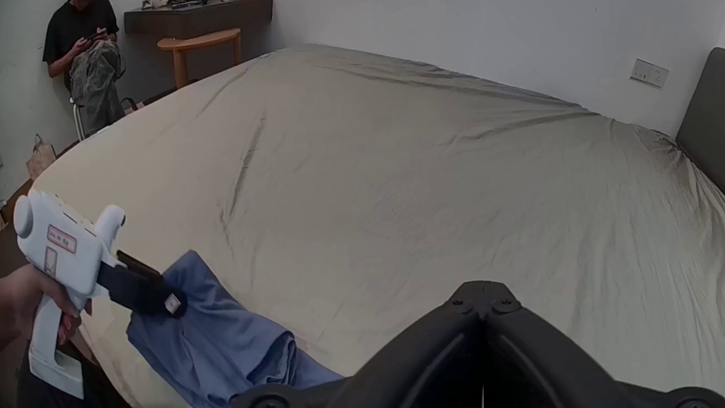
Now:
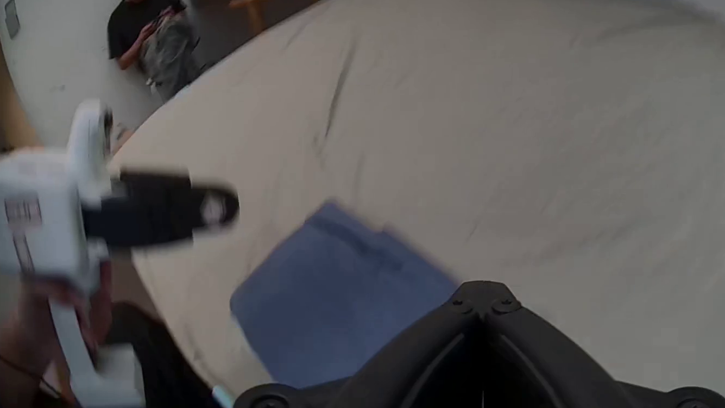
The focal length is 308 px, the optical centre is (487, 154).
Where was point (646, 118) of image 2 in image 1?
[495, 216]
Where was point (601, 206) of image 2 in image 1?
[443, 288]
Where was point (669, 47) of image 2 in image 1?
[535, 148]
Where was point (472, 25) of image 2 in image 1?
[366, 119]
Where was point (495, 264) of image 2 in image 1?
[357, 327]
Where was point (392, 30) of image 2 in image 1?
[297, 114]
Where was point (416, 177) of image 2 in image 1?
[303, 256]
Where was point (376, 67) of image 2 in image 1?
[279, 150]
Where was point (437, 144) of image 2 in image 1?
[321, 230]
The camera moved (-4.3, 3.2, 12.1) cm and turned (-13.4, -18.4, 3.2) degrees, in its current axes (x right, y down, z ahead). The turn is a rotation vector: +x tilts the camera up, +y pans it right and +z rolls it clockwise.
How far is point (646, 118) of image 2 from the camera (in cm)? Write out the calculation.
Same point in image 1: (495, 216)
Lens distortion: too large to triangulate
Depth ≈ 42.7 cm
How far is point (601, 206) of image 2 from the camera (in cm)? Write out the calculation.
Same point in image 1: (443, 288)
Lens distortion: too large to triangulate
Depth ≈ 32.2 cm
